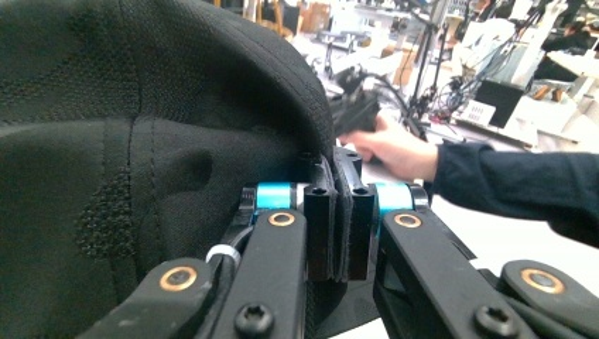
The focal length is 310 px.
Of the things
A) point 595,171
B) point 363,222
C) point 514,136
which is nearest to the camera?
point 363,222

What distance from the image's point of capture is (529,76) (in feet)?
8.053

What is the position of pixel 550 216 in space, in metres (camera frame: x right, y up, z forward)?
(0.301, -0.057, 0.362)

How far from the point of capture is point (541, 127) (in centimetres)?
274.9

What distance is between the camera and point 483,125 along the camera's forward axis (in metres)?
2.460

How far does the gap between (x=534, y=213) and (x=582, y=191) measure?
0.051 meters

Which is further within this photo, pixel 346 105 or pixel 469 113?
pixel 469 113

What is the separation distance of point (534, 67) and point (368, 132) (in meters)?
2.791

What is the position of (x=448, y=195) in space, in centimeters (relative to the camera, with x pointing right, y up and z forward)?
(20.3, -3.6, 41.1)

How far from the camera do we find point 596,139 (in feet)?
8.127

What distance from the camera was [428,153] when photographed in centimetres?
41.9

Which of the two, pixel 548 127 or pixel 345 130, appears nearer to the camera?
pixel 345 130

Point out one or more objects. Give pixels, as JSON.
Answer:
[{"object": "black fabric", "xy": [143, 141]}]

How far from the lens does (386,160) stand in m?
0.438

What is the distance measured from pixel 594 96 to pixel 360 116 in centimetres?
318.6

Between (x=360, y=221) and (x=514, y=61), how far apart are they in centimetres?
305.7

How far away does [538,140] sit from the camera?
251.1cm

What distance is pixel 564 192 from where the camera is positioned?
1.140 feet
